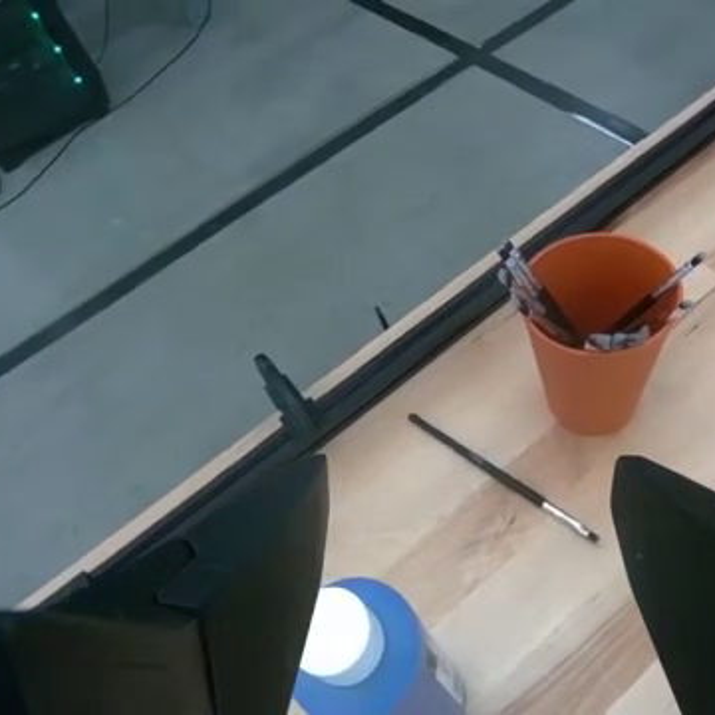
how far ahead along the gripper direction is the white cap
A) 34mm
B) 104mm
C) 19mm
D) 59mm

D

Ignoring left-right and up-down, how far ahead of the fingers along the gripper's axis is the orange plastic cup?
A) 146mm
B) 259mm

B

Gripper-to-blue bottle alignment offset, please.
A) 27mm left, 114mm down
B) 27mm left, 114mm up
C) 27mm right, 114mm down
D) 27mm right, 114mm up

A

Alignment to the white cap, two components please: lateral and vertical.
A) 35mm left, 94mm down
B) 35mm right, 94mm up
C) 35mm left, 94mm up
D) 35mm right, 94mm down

A

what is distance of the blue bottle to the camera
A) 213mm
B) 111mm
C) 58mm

A

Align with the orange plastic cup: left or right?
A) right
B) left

A

